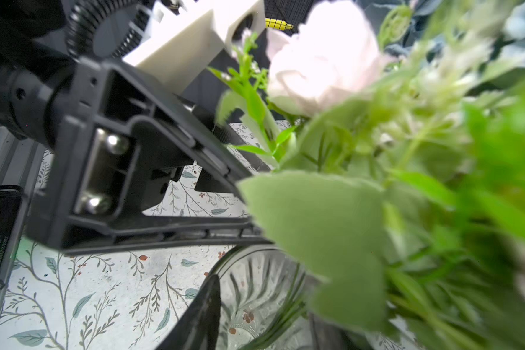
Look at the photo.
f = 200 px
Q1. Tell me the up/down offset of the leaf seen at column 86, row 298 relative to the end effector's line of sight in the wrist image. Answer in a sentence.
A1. To line the gripper up with the leaf seen at column 86, row 298 in its own frame, it must move 0.169 m down.

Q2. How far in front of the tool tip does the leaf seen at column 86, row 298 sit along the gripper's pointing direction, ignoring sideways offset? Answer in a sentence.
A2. For the fingertips to be even with the leaf seen at column 86, row 298, the arm must advance 0.104 m.

